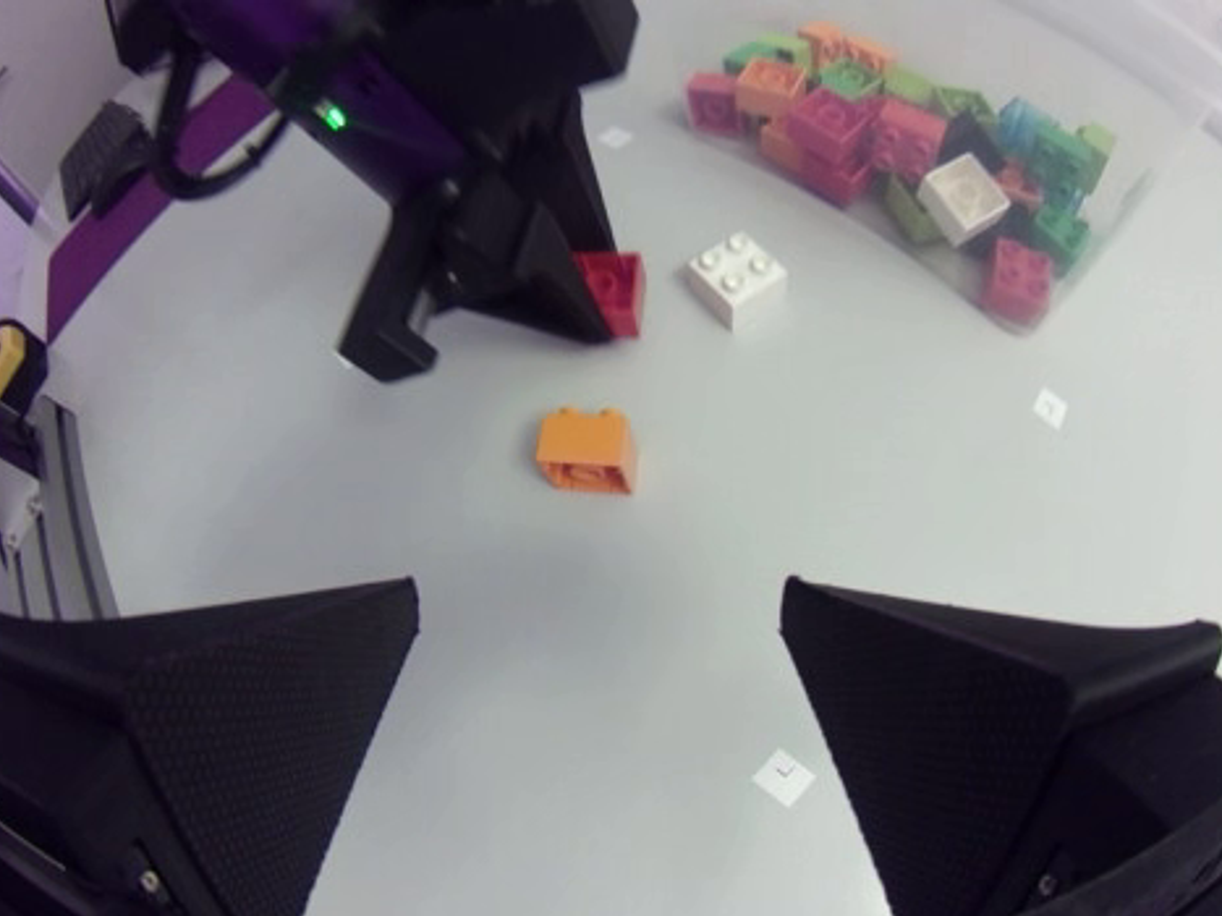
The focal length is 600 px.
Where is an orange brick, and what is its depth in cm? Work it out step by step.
Location: (587, 446)
Endpoints: (537, 451), (634, 451)
Size in pixels = 634 - 537 = 97 px
Physical size ≈ 3.5 cm
Depth = focal length · physical size / size in pixels = 600 · 3.5 / 97 = 21.6 cm
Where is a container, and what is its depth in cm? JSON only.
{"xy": [982, 121], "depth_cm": 16.1}
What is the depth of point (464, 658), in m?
0.218
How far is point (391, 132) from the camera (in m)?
0.141
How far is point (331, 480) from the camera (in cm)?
26.3
